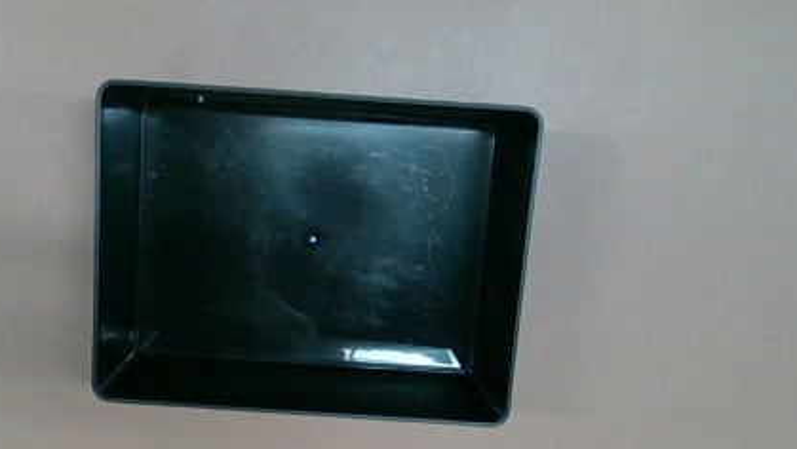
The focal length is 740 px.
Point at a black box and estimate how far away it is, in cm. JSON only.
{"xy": [311, 252], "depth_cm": 65.0}
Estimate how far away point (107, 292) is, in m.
0.58
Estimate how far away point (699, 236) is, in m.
0.64
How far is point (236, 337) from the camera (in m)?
0.66
